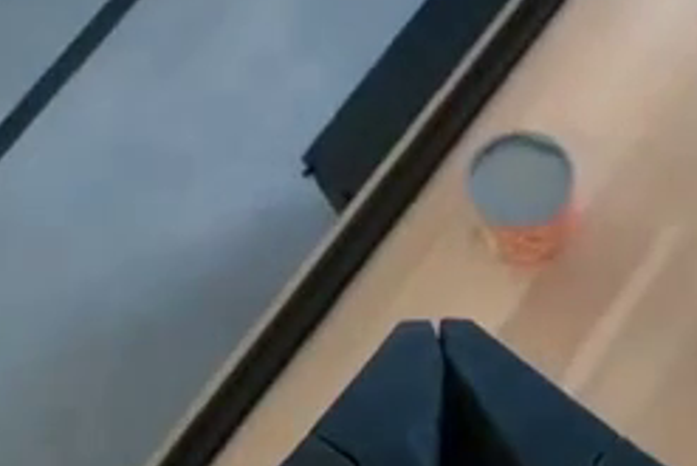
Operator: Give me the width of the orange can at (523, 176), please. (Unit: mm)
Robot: ~59 mm
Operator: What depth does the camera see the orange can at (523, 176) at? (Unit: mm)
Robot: ~545 mm
